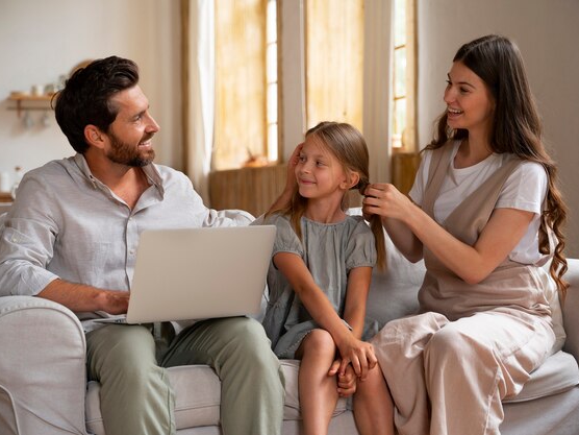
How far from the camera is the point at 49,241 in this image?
6.75ft

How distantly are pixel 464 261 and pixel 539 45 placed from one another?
1.96m

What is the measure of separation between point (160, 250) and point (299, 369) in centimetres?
48

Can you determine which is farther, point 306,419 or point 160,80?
point 160,80

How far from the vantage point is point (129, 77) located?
2.24 m

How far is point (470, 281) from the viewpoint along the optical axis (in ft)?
7.14

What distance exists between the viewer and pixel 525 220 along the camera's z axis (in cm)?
216

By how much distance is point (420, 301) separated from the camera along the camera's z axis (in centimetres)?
237

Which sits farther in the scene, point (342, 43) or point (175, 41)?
point (175, 41)

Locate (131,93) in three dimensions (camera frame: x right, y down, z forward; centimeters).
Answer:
(-43, -34, 224)

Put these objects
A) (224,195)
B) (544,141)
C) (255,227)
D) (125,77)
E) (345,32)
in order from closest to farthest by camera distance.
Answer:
1. (255,227)
2. (125,77)
3. (544,141)
4. (345,32)
5. (224,195)

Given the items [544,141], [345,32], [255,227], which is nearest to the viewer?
[255,227]

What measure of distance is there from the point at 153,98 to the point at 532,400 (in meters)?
5.96

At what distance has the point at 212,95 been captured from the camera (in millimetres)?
7135

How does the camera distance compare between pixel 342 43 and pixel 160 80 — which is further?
pixel 160 80

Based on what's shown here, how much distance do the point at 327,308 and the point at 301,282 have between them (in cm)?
12

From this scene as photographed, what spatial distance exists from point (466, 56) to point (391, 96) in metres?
2.42

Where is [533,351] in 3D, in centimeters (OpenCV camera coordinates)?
(62, 34, 205)

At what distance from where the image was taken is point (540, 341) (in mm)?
2095

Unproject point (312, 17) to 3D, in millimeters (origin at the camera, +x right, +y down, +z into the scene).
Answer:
(164, -1399, 5692)

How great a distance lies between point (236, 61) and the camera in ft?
22.9

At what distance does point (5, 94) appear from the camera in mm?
6900

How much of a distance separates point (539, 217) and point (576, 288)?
224 mm
